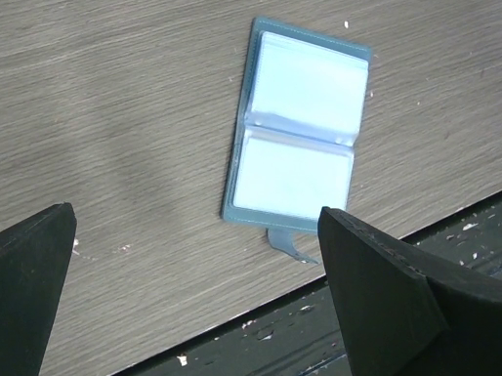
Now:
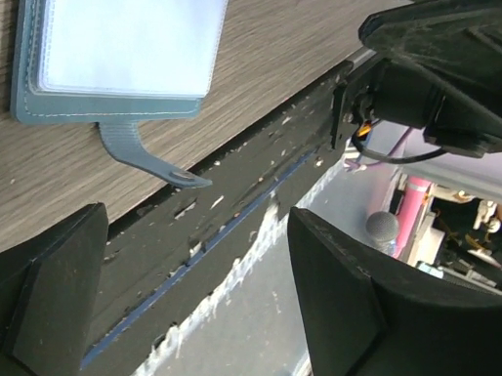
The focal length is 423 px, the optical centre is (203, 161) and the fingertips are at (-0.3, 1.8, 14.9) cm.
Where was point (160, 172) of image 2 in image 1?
[307, 259]
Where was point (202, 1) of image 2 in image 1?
[332, 166]
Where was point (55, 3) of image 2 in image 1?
[243, 169]
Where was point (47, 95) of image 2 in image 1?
[238, 209]
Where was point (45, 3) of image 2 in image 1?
[237, 169]
